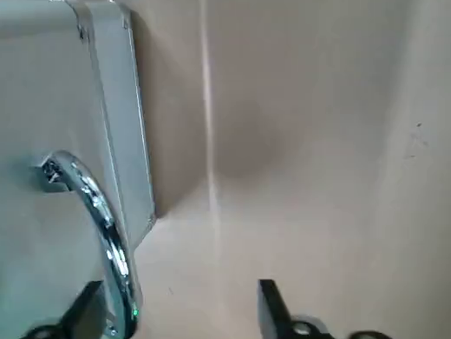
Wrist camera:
is the metal handle left of the jaws
Yes.
